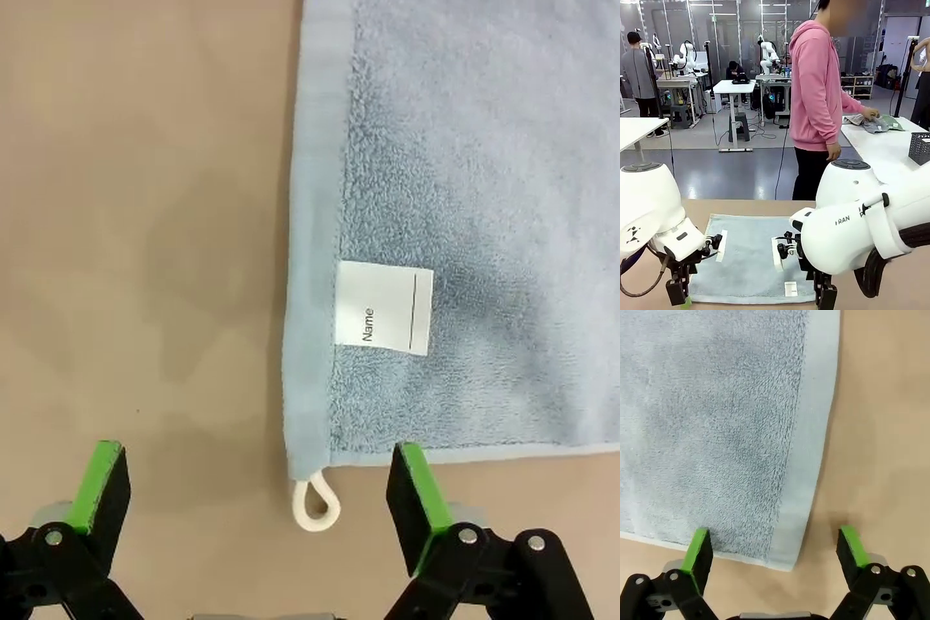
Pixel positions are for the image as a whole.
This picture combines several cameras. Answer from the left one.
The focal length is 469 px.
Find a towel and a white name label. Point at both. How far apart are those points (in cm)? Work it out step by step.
Towel: pixel (491, 194), depth ≈ 15.5 cm
White name label: pixel (386, 310), depth ≈ 16.5 cm
Gap across the image ≈ 5.9 cm
Depth gap = 16.5 − 15.5 = 1.0 cm
Distance = √(gap across the image² + depth gap²) = √(5.9² + 1.0²) = 6.0 cm
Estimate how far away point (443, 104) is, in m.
0.147
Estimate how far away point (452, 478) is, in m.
0.185
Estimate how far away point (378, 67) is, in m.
0.143
